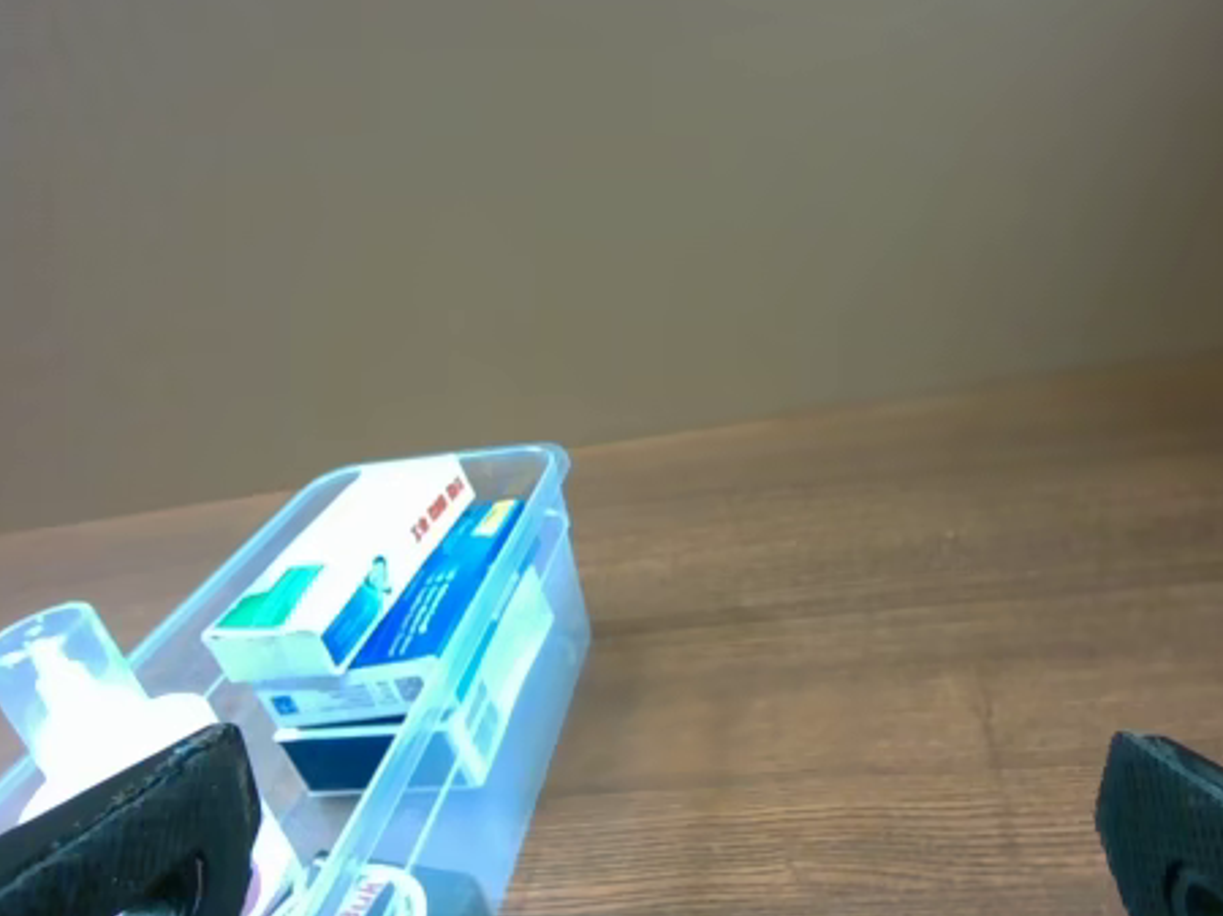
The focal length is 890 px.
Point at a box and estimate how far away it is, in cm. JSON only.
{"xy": [294, 626], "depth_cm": 30.5}
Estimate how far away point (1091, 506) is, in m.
0.459
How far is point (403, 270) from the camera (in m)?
0.591
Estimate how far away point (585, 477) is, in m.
0.599
